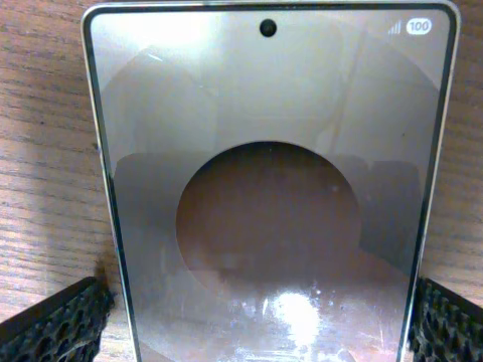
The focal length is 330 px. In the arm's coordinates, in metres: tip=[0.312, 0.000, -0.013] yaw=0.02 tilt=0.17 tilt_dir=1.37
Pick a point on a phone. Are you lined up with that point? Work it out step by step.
Phone: at (270, 101)
Where the gripper would land: (254, 297)
Gap right in the image ~ 0.004 m
Gap up in the image ~ 0.056 m
Image right, in the arm's axes = (cos(yaw), sin(yaw)) = (cos(0.02), sin(0.02)) = (1.000, 0.020)
Image up, in the arm's axes = (-sin(yaw), cos(yaw)) = (-0.020, 1.000)
Move = gap right * image right + gap up * image up = 0.004 * (1.000, 0.020) + 0.056 * (-0.020, 1.000) = (0.003, 0.056) m
Goal = tip + move = (0.312, 0.000) + (0.003, 0.056) = (0.315, 0.056) m
Length of the move = sqrt(0.003**2 + 0.056**2) = 0.056 m
Lined up (within 0.02 m)? 0.056 >= 0.02, so no
